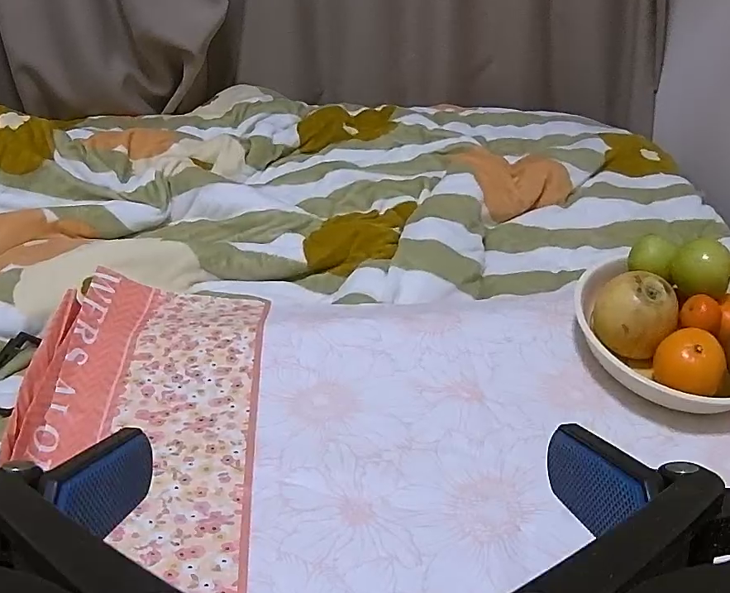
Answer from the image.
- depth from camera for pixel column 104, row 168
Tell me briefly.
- Maybe 1.060 m.
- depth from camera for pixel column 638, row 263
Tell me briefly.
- Maybe 0.508 m.
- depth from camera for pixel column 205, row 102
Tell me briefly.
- Maybe 1.476 m.
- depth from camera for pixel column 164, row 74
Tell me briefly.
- Maybe 1.388 m.
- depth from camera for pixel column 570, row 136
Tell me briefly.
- Maybe 1.284 m.
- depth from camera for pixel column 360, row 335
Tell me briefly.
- Maybe 0.509 m.
